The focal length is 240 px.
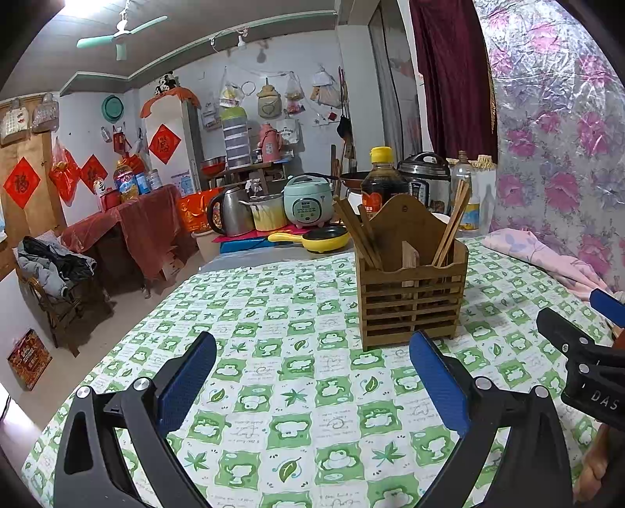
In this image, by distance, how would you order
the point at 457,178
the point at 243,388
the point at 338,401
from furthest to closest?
the point at 457,178 → the point at 243,388 → the point at 338,401

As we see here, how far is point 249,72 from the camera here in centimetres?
184.6

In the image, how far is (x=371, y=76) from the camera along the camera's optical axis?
170.4 cm

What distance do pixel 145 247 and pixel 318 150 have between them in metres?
1.852

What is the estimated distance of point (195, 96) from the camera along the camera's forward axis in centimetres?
189.6

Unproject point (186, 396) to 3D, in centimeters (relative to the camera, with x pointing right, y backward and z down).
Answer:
(-4.9, -7.3, 5.0)

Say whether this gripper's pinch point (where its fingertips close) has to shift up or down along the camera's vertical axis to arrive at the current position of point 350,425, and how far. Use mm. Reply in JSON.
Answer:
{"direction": "down", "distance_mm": 128}

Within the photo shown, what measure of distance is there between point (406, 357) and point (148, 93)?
3.498 meters

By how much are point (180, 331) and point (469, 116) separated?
3.636ft

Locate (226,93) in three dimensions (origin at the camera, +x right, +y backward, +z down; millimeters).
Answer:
(-930, -1940, -1841)

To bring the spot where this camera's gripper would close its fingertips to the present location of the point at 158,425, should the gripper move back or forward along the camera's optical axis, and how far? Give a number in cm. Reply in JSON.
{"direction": "back", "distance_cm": 7.9}

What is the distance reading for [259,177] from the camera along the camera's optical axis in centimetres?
208.5

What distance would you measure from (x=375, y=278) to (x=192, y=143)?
2.535m

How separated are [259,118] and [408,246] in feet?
7.975

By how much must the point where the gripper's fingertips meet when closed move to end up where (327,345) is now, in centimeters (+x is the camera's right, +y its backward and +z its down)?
(2.0, -20.1, 7.9)

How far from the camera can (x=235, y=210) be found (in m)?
1.021

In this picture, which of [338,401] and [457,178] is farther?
[457,178]

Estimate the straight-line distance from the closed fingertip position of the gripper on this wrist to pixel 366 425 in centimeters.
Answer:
15.7

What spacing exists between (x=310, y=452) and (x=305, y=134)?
2.523m

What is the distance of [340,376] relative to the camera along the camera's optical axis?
0.275 meters

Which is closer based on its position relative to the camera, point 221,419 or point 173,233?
point 221,419

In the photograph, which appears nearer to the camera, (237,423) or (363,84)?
(237,423)

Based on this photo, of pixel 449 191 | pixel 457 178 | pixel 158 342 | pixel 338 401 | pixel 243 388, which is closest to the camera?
pixel 338 401

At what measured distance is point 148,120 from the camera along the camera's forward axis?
1.746 meters

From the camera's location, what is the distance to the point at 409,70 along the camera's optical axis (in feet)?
5.392

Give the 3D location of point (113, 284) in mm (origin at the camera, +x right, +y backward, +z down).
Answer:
(-1929, -1720, 171)

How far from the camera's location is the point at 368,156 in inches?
83.35
